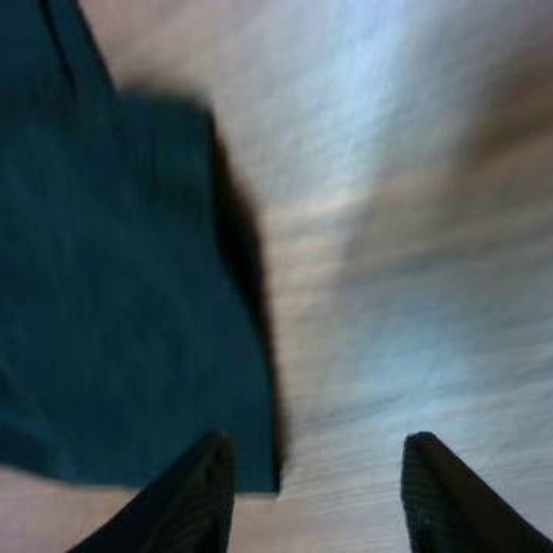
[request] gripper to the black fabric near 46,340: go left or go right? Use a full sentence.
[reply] For alignment with the black fabric near 46,340, the direction of travel is left.
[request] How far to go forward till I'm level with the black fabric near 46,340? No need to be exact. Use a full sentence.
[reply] Projected onto the approach axis, the distance from the fingertips to the black fabric near 46,340 comes to 0.08 meters.
